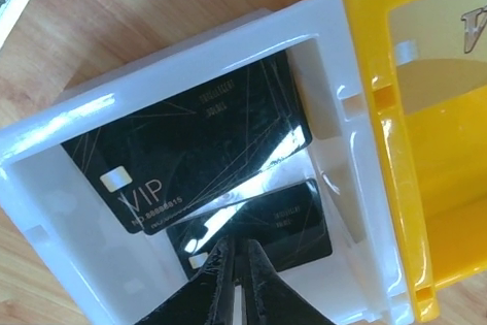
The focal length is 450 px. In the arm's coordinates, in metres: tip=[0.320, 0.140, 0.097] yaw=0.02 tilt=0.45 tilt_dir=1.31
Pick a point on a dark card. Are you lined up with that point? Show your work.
Dark card: at (168, 157)
Where the gripper would land: (223, 186)
Gap right in the image ~ -0.023 m
Gap up in the image ~ 0.014 m
Image right, in the arm's axes = (cos(yaw), sin(yaw)) = (cos(0.02), sin(0.02)) = (1.000, 0.020)
Image up, in the arm's axes = (-sin(yaw), cos(yaw)) = (-0.020, 1.000)
Move = gap right * image right + gap up * image up = -0.023 * (1.000, 0.020) + 0.014 * (-0.020, 1.000) = (-0.023, 0.014) m
Target = tip + move = (0.320, 0.140) + (-0.023, 0.014) = (0.297, 0.154) m
Distance to move = sqrt((-0.023)**2 + 0.014**2) = 0.027 m
Lined up (within 0.02 m)? 0.027 >= 0.02, so no
